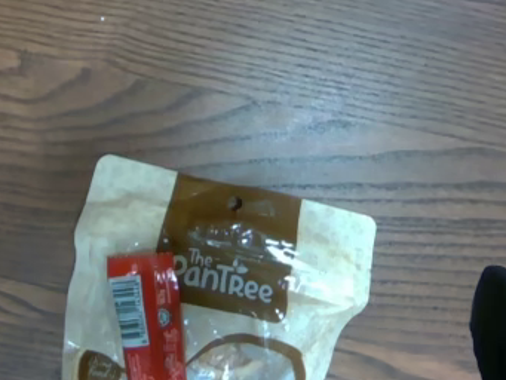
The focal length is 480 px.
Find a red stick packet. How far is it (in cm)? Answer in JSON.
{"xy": [147, 318], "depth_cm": 22.8}
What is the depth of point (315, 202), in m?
0.262
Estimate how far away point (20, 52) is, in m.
0.267
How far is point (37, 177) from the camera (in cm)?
26.3
